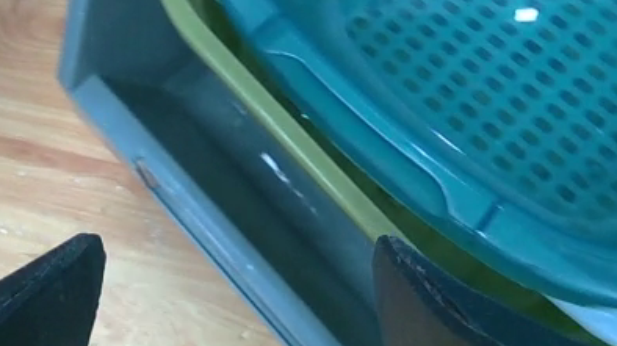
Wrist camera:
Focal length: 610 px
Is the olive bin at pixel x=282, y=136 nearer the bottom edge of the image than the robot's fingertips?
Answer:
No
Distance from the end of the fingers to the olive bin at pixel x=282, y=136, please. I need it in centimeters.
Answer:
Roughly 7.7 cm
